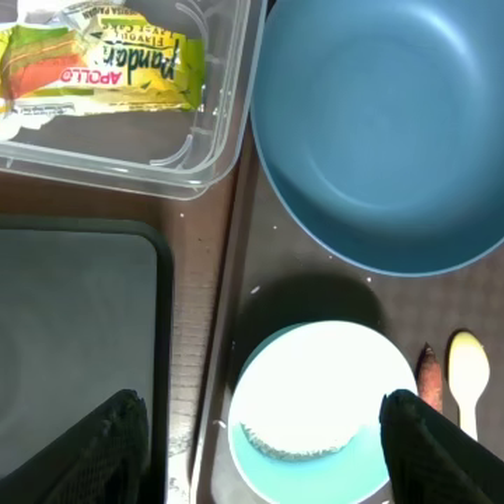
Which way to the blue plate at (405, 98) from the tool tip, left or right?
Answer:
right
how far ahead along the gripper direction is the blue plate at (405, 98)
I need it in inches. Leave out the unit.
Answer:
10.3
